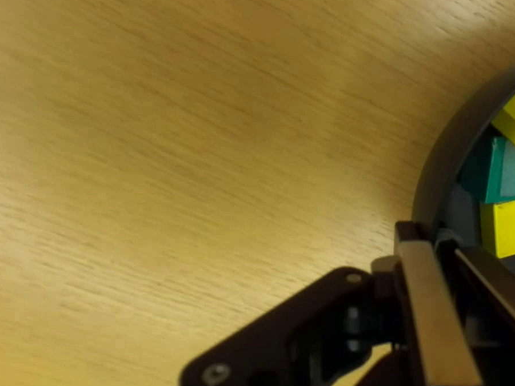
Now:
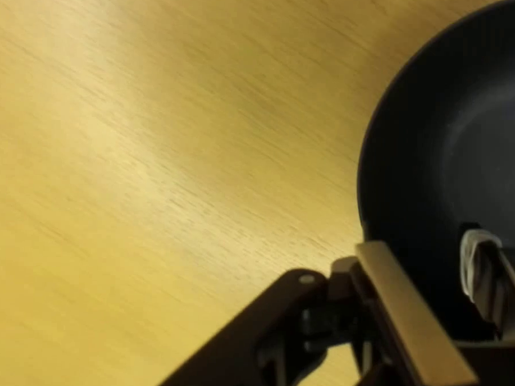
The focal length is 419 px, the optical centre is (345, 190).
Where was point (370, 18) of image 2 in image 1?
[306, 55]
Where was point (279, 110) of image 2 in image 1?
[201, 174]
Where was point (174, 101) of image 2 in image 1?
[49, 179]
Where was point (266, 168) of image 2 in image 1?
[191, 246]
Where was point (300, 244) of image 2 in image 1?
hidden
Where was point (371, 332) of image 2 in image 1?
on the gripper
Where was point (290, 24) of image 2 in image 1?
[204, 68]
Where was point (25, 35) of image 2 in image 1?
out of view
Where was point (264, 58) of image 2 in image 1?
[173, 112]
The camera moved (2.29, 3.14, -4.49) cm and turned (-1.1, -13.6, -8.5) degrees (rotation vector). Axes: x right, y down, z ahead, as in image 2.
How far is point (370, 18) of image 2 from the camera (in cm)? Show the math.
Match in image 1: (306, 55)
Lens distortion: small
With the camera's turn undone = (306, 55) rotated by (1.1, 13.6, 8.5) degrees = (427, 47)
Disparity in x = 427 - 370 = 57 px
Pixels from centre = 427 - 345 = 82 px
Depth = (focal length × move right - pixels from centre × move ahead) / disparity = (419 × 2.29 - 82 × (-4.49)) / 57 = (959.51 - (-368.18)) / 57 = 1327.69 / 57 = 23.3 cm
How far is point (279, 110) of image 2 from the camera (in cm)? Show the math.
Match in image 1: (201, 174)
Lens distortion: small
With the camera's turn undone = (201, 174) rotated by (1.1, 13.6, 8.5) degrees = (309, 154)
Disparity in y = 154 - 110 = 44 px
Pixels from centre = 154 - 190 = -36 px
Depth = (focal length × move down - pixels from centre × move ahead) / disparity = (419 × 3.14 - (-36) × (-4.49)) / 44 = (1315.66 - 161.64) / 44 = 1154.02 / 44 = 26.2 cm
